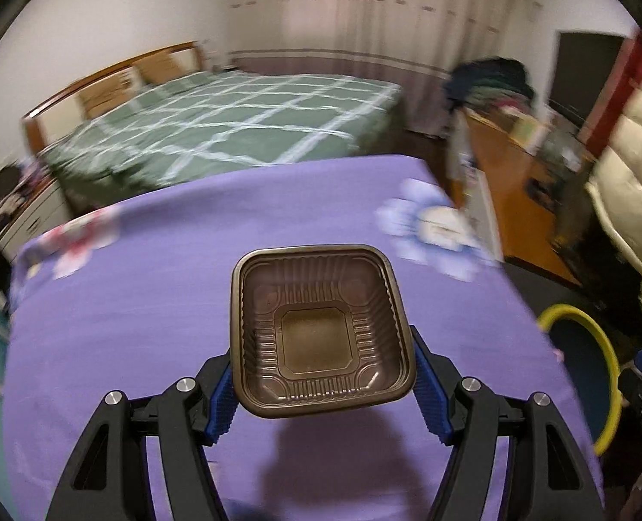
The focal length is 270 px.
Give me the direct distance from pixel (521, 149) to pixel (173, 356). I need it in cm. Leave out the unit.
169.0
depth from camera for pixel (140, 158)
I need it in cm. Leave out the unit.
77.2
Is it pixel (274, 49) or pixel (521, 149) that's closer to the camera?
pixel (521, 149)
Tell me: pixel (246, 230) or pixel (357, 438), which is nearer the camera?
pixel (357, 438)
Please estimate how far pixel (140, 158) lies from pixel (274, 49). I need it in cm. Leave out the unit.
250.2
